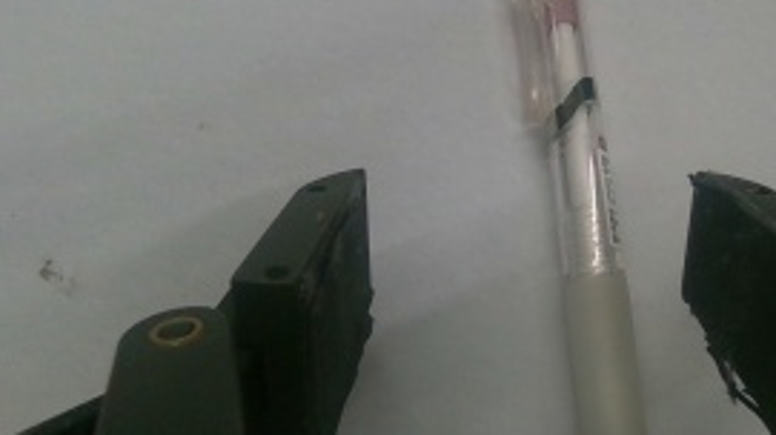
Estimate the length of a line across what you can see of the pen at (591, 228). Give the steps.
True size ≈ 1.1 cm
Edge pixels: (558, 234), (618, 225)
Size in the image = √((618 − 558)² + (234 − 225)²) = 61 px
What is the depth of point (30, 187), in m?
0.11
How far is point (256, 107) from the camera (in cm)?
12.5
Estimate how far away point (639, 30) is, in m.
0.15
